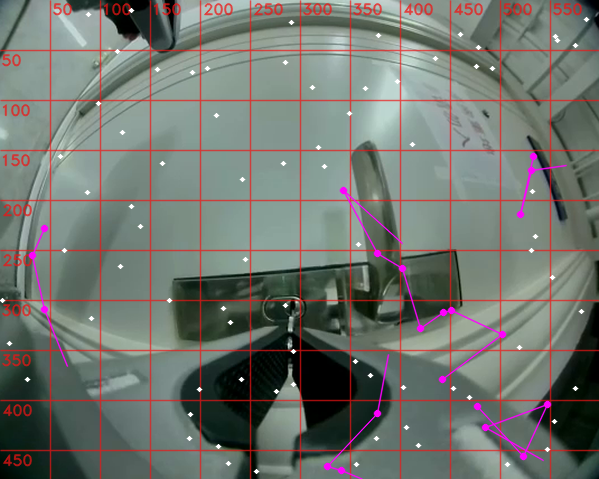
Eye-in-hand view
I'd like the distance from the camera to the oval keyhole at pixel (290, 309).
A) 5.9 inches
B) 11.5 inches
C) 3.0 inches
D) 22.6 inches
A) 5.9 inches
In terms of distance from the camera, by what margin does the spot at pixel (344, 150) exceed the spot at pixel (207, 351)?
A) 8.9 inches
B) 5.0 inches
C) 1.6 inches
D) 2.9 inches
B) 5.0 inches
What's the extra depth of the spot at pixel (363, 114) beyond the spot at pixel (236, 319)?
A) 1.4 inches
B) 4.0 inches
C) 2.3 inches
C) 2.3 inches
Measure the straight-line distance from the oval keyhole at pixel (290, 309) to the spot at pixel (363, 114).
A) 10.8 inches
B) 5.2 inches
A) 10.8 inches
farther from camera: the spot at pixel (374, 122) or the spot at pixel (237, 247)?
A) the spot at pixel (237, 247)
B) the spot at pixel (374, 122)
B) the spot at pixel (374, 122)
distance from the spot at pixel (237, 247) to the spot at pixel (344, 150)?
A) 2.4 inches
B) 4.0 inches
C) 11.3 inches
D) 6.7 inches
D) 6.7 inches
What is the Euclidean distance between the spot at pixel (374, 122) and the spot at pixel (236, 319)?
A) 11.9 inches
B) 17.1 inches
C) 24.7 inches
A) 11.9 inches
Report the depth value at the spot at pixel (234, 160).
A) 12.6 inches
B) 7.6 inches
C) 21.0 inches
B) 7.6 inches
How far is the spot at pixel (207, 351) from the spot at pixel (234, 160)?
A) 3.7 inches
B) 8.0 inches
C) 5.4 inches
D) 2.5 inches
B) 8.0 inches
